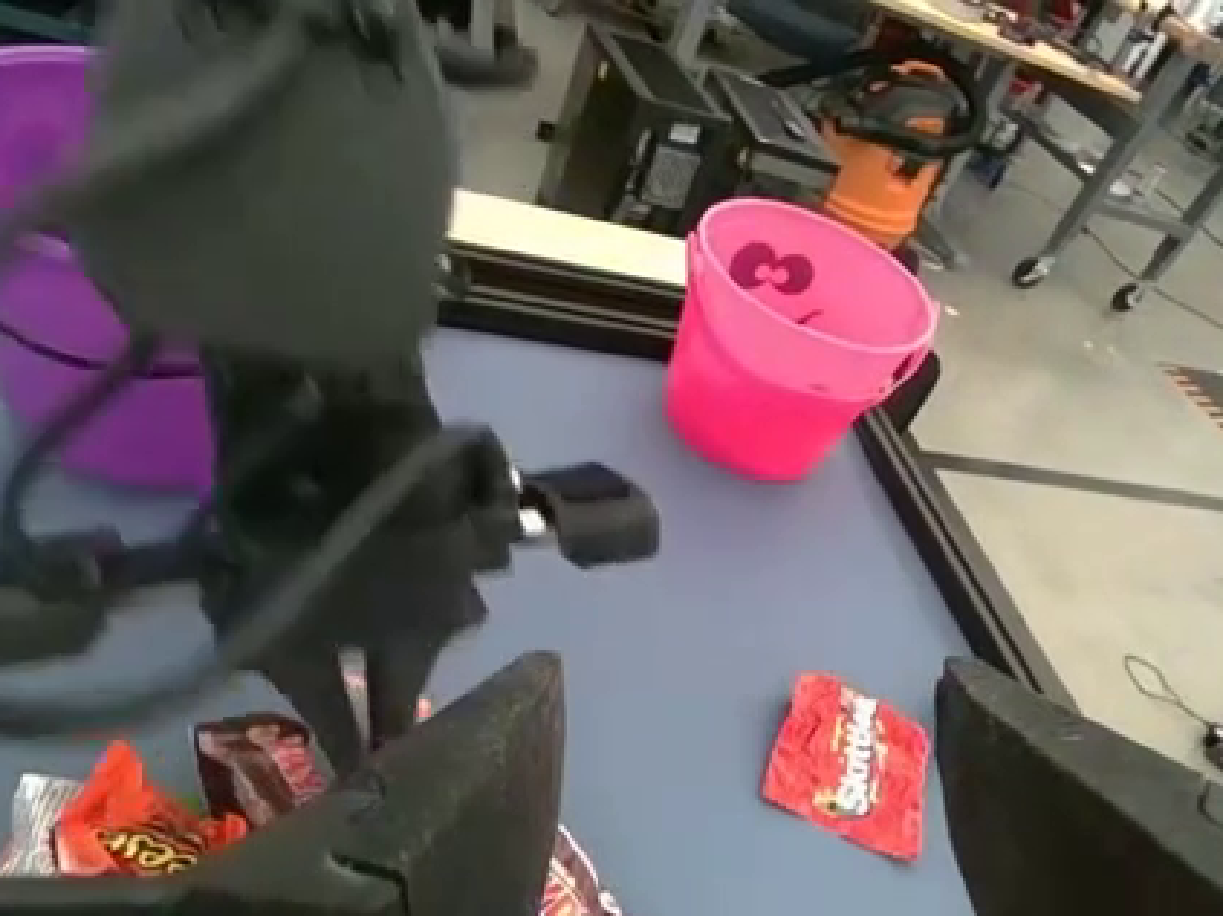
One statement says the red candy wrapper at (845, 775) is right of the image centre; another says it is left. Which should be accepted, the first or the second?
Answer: The first.
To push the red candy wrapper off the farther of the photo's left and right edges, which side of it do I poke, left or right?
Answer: Right.
